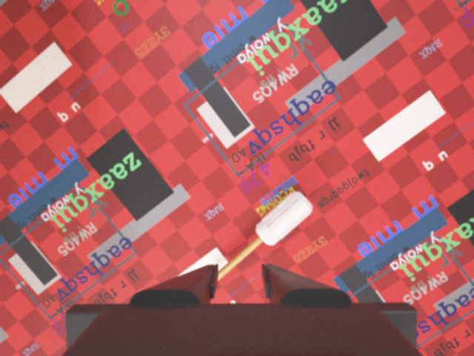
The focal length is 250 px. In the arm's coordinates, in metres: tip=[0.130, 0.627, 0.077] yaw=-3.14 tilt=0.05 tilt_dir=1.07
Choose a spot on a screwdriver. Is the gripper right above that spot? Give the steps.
Screwdriver: pixel (274, 226)
Spot straight below the gripper: (241, 225)
Offset right in the picture ≈ 0.026 m
Offset up in the picture ≈ 0.006 m
Picture right, in the arm's axes = (cos(yaw), sin(yaw)) = (cos(-3.14), sin(-3.14)) = (-1.000, -0.002)
Picture up, in the arm's axes = (-sin(yaw), cos(yaw)) = (0.002, -1.000)
Move = offset right × picture right + offset up × picture up = 0.026 × (-1.000, -0.002) + 0.006 × (0.002, -1.000) = (-0.026, -0.006) m
New position = tip + move = (0.130, 0.627) + (-0.026, -0.006) = (0.104, 0.621) m
Length of the move = √((-0.026)² + (-0.006)²) = 0.027 m
Lined up (within 0.02 m)? 0.027 ≥ 0.02, so no
